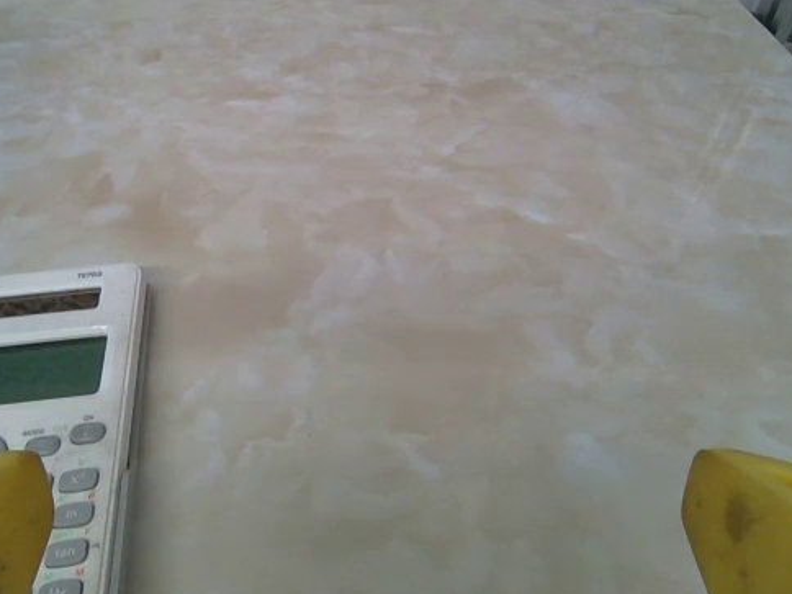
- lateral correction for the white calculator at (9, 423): left
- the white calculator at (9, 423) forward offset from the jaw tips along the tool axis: 71 mm
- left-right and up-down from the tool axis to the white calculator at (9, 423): 101 mm to the left and 51 mm down
